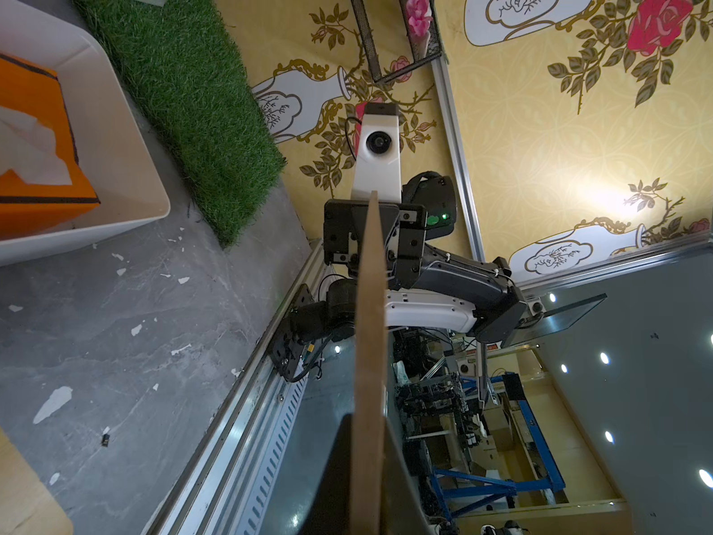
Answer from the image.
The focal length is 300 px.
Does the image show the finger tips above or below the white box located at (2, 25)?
below
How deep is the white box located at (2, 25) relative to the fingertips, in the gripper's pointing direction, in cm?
15.0
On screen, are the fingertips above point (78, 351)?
no
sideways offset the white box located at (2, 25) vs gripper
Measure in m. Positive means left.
0.206
